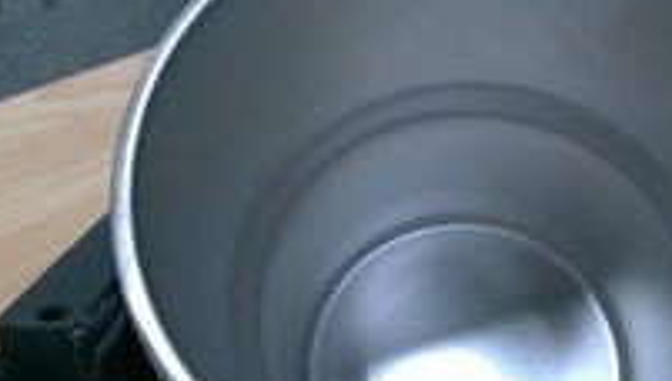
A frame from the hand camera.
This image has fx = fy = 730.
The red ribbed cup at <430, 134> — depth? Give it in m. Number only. not visible
Find the cup and give the pixel. <509, 222>
Measure the straight-line distance from the spot at <432, 158> to the spot at <265, 339>. Give it in m. Number only. 0.037
What's the distance from my viewpoint to the spot at <409, 372>? Give it in m. Number only. 0.122
